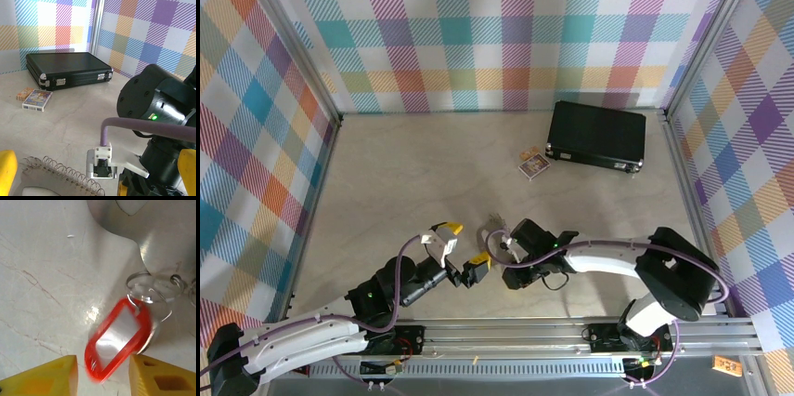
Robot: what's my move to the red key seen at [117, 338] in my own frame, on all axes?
Right 0.7 cm, then up 0.9 cm, then forward 0.8 cm
